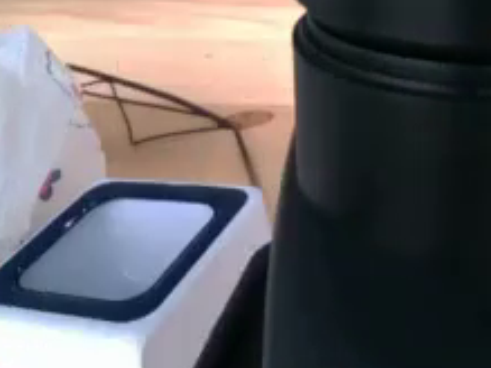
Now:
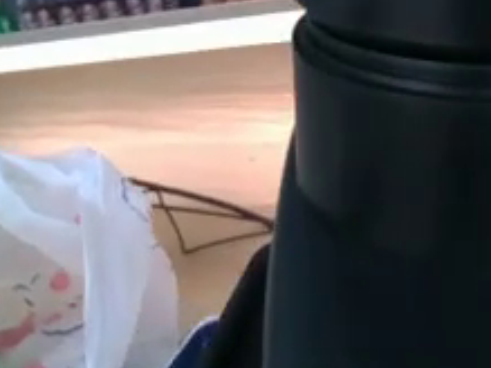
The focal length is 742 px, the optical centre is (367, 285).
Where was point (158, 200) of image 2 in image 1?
[110, 91]
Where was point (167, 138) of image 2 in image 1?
[124, 30]
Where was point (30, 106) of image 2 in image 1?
out of view
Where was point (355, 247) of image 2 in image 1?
on the gripper
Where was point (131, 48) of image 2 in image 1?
out of view
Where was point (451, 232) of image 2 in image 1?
on the gripper
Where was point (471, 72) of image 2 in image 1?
on the gripper
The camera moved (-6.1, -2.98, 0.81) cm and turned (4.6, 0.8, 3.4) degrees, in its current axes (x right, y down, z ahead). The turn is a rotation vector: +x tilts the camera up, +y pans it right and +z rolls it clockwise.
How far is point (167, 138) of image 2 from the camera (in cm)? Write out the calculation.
Same point in image 1: (124, 30)
Lens distortion: small
Without the rotation = (124, 30) rotated by (-4.6, -0.8, -3.4) degrees = (106, 109)
Disparity in x = 106 - 167 = -61 px
Pixels from centre = 106 - 367 = -261 px
Depth = (focal length × move right - pixels from centre × move ahead) / disparity = (742 × (-6.1) - (-261) × 0.81) / (-61) = (-4526.2 - (-211.41)) / (-61) = -4314.79 / (-61) = 70.7 cm
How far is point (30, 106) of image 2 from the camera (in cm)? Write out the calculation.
Same point in image 1: out of view, so can't triangulate
Estimated depth ≈ 74.6 cm
